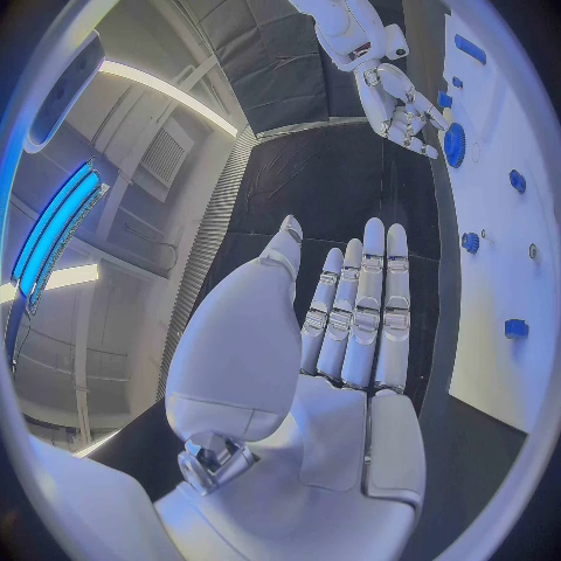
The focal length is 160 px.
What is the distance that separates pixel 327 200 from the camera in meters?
0.804

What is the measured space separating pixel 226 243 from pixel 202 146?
150.8cm

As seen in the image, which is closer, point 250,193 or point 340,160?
point 340,160

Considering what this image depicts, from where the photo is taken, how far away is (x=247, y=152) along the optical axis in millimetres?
1296

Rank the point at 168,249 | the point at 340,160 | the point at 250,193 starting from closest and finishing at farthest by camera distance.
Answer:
the point at 340,160, the point at 250,193, the point at 168,249

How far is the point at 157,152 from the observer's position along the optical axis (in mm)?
1187

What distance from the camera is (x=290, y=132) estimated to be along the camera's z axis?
43.00 inches

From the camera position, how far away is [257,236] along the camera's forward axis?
95.9cm

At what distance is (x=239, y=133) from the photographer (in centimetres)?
152.5

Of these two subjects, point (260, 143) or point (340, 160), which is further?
point (260, 143)

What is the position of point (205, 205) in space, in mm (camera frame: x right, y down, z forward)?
(-770, -625, 1390)

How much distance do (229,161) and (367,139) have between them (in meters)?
1.290

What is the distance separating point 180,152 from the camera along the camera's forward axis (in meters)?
1.422

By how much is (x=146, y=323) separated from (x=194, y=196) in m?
1.189

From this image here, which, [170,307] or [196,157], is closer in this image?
[170,307]

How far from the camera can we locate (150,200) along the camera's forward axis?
1.278 m

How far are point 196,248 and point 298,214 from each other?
949 mm

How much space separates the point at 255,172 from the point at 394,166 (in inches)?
38.84

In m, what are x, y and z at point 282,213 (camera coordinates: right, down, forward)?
(-0.002, -0.339, 0.916)

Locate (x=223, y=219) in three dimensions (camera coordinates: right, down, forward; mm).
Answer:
(-472, -415, 1180)

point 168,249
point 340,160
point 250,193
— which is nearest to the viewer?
point 340,160

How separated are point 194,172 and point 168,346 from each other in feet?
5.200

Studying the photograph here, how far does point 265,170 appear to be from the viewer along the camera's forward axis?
1.087m
